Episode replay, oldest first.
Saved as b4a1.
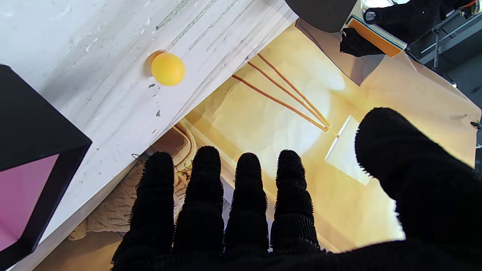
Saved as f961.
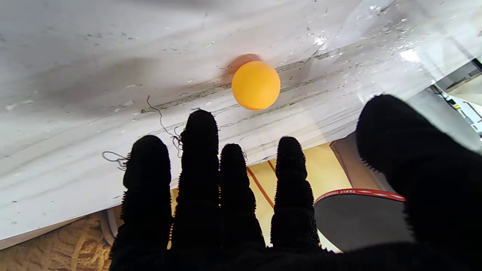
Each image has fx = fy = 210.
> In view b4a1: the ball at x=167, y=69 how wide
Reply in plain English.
40 millimetres wide.
